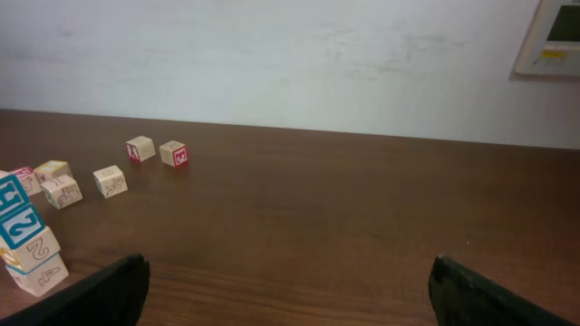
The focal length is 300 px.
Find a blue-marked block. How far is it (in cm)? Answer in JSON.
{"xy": [14, 196], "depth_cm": 23.4}
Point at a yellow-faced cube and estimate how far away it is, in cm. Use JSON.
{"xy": [53, 168], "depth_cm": 40.8}
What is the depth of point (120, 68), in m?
0.626
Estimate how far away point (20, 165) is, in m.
0.471
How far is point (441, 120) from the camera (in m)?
0.595
